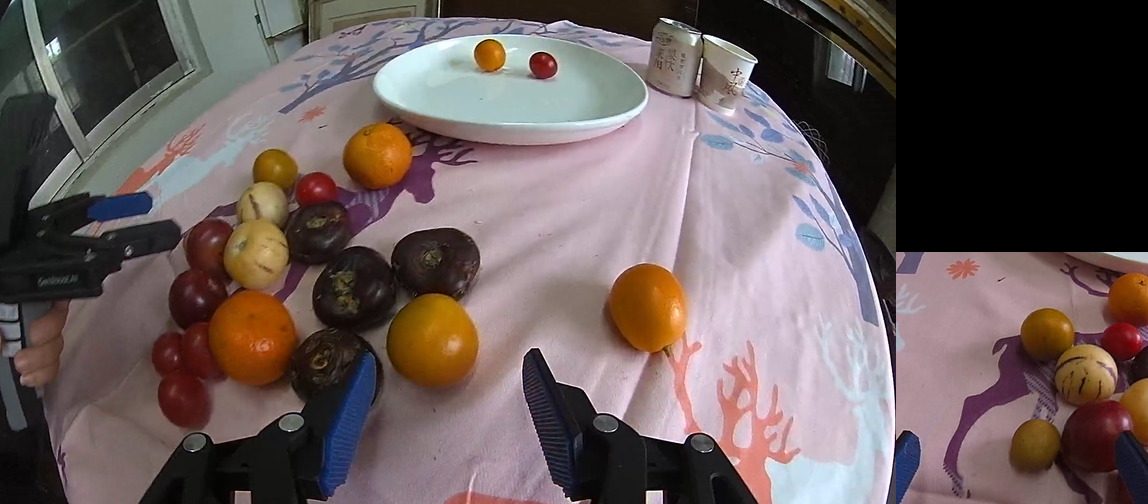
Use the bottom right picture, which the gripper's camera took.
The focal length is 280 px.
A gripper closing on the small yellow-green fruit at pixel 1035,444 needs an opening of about 2.6 centimetres.
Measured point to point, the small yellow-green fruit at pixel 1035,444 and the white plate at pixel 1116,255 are 18.4 centimetres apart.
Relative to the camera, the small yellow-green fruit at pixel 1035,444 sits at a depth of 14.3 centimetres.
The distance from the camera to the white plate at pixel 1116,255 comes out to 23.1 centimetres.
